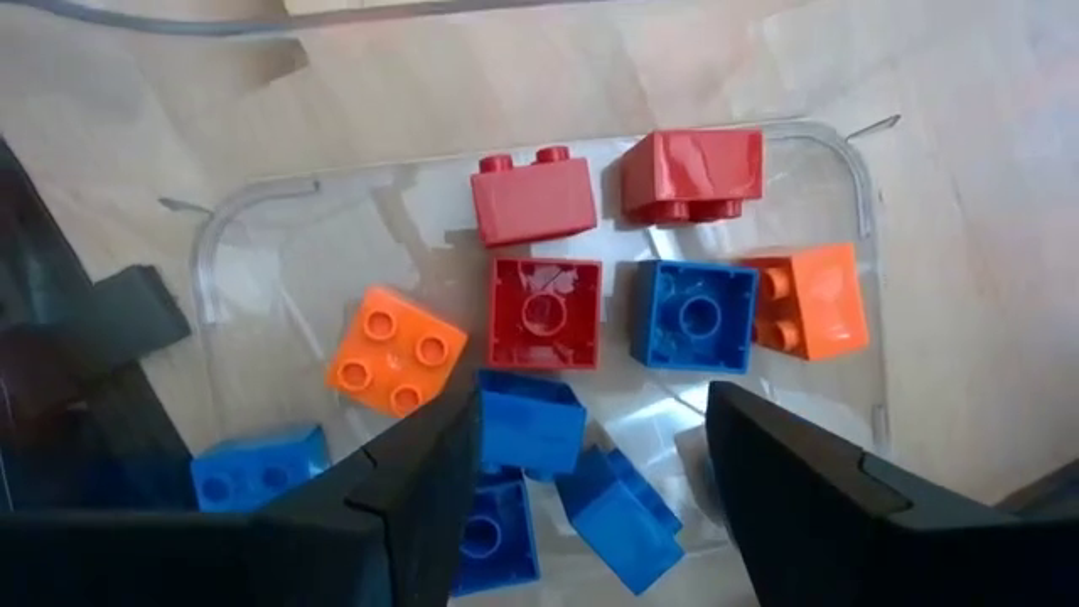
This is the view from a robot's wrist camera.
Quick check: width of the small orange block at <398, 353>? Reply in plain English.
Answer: The estimated width of the small orange block at <398, 353> is 3.1 centimetres.
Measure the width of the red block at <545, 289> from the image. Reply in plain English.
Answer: Width-wise, the red block at <545, 289> comes in at 3.1 centimetres.
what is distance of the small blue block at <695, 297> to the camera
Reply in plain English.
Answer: The small blue block at <695, 297> sits 16.4 centimetres from the camera.
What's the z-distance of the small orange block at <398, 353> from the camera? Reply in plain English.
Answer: From the look of it, the small orange block at <398, 353> is 15.8 centimetres from the camera.
